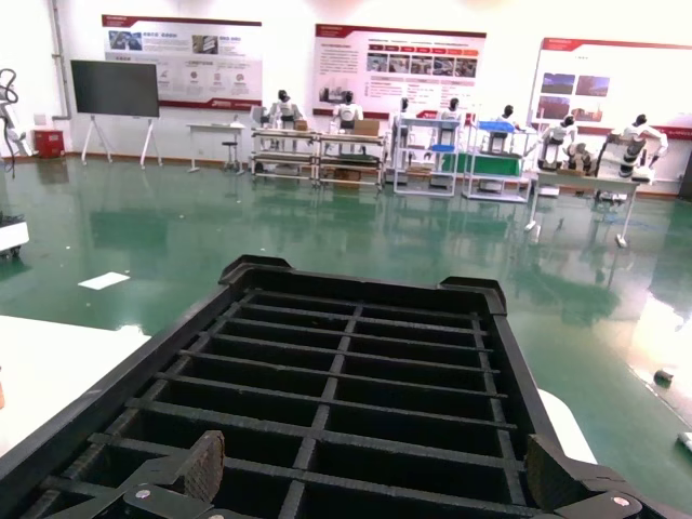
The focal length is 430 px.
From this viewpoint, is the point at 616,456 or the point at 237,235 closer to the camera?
the point at 616,456

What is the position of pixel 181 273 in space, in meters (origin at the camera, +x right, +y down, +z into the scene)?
(-1.150, 0.074, 2.909)

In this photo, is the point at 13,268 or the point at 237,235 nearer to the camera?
the point at 13,268

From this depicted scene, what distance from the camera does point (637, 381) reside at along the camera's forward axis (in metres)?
2.015

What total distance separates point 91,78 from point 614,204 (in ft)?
25.335

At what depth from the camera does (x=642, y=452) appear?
1.559 metres

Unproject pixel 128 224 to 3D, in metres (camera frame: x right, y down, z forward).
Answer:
(-2.019, -0.348, 3.864)

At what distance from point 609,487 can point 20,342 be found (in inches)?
29.98

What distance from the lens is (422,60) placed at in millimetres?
5954

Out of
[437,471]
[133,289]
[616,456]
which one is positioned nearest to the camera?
[437,471]

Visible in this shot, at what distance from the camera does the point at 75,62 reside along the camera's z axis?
6.138 m

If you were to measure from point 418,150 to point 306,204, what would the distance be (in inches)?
73.96

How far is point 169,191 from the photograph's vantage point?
5.222 metres

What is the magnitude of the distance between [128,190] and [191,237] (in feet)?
6.912

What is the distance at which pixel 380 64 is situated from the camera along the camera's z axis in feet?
19.777

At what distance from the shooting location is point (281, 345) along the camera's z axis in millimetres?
427

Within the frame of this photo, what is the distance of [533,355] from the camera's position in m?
2.183

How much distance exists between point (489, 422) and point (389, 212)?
463.8 centimetres

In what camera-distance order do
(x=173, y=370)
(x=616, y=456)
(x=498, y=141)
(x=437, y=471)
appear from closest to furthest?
(x=437, y=471) < (x=173, y=370) < (x=616, y=456) < (x=498, y=141)

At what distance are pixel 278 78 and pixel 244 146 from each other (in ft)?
3.650

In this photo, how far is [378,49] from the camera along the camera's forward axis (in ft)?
19.615

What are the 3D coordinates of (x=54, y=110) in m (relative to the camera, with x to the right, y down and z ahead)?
(-4.438, -2.291, 6.331)
